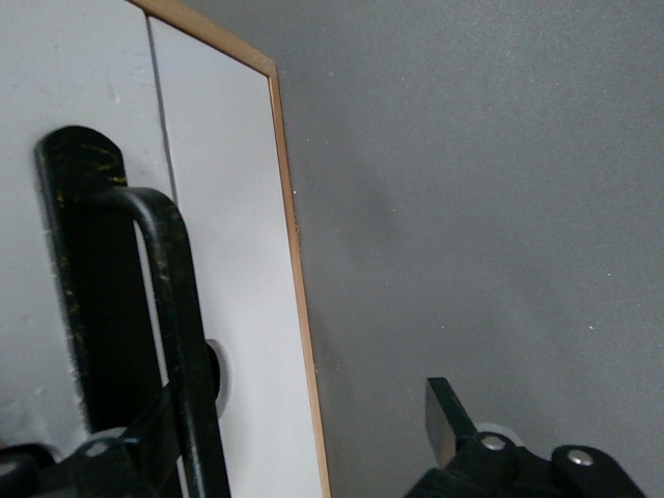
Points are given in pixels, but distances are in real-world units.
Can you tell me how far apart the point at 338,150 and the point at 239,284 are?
113 mm

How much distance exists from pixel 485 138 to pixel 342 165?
0.291 ft

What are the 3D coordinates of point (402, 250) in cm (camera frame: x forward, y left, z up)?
(26.1, -4.3, 0.2)

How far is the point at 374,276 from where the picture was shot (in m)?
0.27

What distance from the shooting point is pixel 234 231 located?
210mm

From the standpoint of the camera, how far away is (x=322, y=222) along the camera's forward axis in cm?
27.6

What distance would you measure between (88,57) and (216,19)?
0.17 metres

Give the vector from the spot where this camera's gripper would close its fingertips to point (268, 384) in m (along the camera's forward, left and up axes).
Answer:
(0.070, 0.029, -0.014)

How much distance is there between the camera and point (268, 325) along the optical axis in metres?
0.24

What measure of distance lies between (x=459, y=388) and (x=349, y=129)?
0.18m

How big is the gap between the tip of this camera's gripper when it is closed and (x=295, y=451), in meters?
0.12

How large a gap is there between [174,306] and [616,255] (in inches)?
8.98

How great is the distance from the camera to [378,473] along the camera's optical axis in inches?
11.50

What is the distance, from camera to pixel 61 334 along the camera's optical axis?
0.398ft

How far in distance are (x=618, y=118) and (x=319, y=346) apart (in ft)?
0.75

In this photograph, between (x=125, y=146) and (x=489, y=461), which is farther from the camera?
(x=125, y=146)

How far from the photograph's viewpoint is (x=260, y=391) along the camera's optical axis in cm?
22.5

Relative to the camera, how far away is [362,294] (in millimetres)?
275

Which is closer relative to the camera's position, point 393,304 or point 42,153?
point 42,153

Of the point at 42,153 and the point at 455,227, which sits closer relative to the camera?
the point at 42,153

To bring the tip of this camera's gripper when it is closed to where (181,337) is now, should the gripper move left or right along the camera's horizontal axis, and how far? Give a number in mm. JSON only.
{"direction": "left", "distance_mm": 36}

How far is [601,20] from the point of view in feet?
0.68

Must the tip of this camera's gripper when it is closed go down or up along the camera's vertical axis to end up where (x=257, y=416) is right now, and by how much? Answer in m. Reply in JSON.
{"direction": "down", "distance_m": 0.027}

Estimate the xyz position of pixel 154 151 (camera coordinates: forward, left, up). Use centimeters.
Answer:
(16.0, 7.3, 4.1)

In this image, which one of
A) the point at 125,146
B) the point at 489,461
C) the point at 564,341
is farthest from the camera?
the point at 564,341

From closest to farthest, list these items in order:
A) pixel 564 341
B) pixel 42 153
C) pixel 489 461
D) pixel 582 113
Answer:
pixel 489 461
pixel 42 153
pixel 582 113
pixel 564 341

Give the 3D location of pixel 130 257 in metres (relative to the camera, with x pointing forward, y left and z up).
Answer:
(0.142, 0.073, -0.002)
